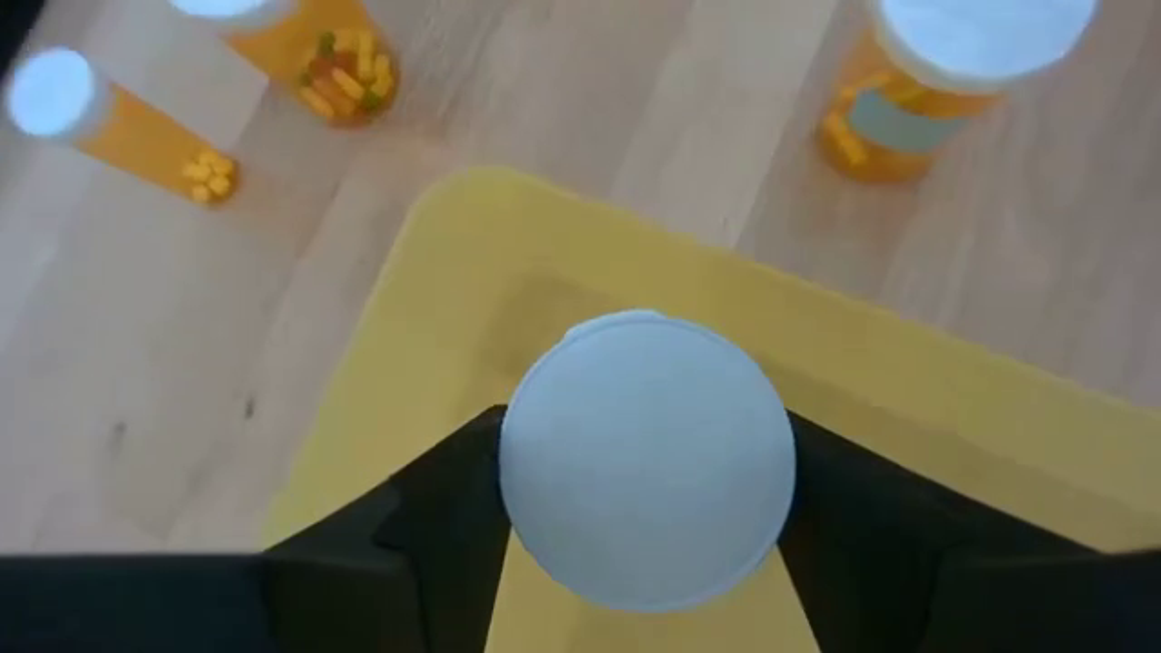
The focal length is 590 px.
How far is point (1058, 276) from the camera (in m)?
0.179
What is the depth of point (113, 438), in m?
0.209
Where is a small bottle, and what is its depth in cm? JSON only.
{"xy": [946, 51], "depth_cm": 12.7}
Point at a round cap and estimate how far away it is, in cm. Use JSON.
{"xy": [58, 91], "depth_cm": 15.9}
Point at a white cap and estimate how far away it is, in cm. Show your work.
Position in the image: (646, 441)
Edge pixels: (513, 397), (780, 530)
Span in pixels = √((780 - 513)² + (530 - 397)²) = 298 px
Actual span ≈ 4.5 cm
Distance from the camera = focal length · actual span / span in pixels = 590 · 4.5 / 298 = 8.9 cm
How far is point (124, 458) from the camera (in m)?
0.208
